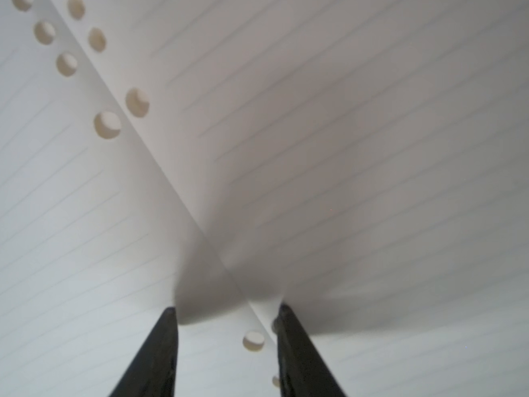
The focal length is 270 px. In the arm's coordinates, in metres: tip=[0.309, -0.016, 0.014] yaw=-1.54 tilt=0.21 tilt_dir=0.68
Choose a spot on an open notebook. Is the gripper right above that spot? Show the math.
Open notebook: at (399, 100)
Spot straight below the gripper: (236, 318)
Offset right in the picture: about 0.042 m
Offset up in the picture: about 0.073 m
Picture right, in the arm's axes = (cos(yaw), sin(yaw)) = (cos(-1.54), sin(-1.54)) = (0.031, -1.000)
Picture up, in the arm's axes = (-sin(yaw), cos(yaw)) = (1.000, 0.031)
Move = offset right * picture right + offset up * picture up = 0.042 * (0.031, -1.000) + 0.073 * (1.000, 0.031) = (0.074, -0.040) m
New position = tip + move = (0.309, -0.016) + (0.074, -0.040) = (0.383, -0.056) m
Distance to move = sqrt(0.074^2 + (-0.040)^2) = 0.084 m
Lined up (within 0.02 m)? 0.084 >= 0.02, so no
